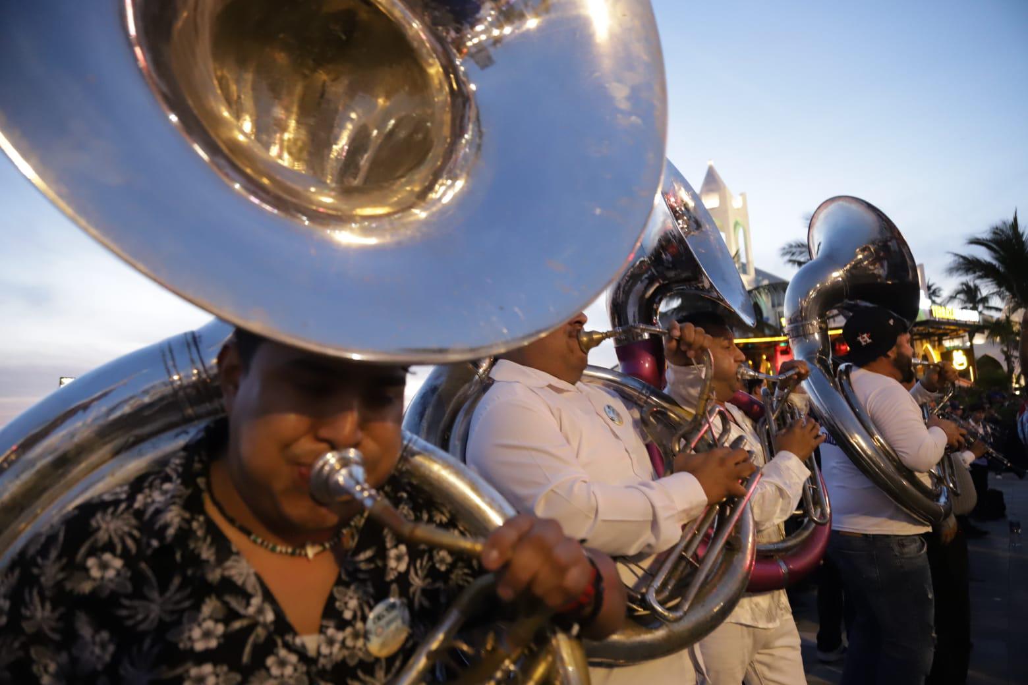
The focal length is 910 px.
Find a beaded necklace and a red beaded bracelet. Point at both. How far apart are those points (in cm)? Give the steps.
Beaded necklace: pixel (288, 549), depth ≈ 98.7 cm
Red beaded bracelet: pixel (588, 597), depth ≈ 94.6 cm
Offset across the image ≈ 32.5 cm
Depth offset = 98.7 − 94.6 = 4.1 cm
Total distance = √(offset across the image² + depth offset²) = √(32.5² + 4.1²) = 32.8 cm
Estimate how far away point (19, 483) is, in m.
1.027
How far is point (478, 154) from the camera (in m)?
1.086
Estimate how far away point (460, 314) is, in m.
0.933
